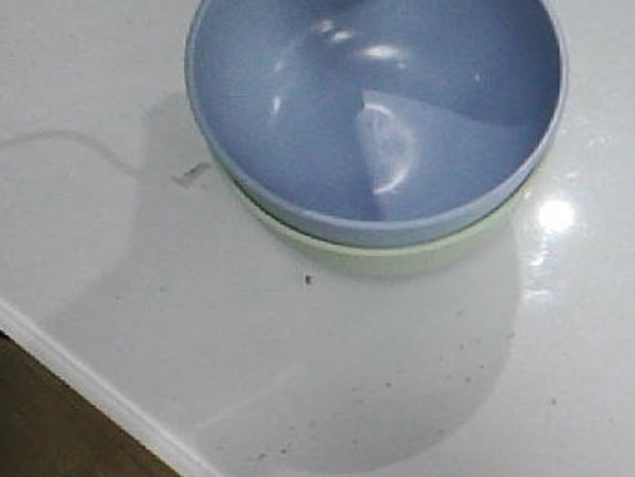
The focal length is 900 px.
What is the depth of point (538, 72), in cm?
34.8
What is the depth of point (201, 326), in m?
0.374
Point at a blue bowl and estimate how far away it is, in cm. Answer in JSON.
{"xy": [378, 115], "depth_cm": 39.3}
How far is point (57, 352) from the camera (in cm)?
37.0
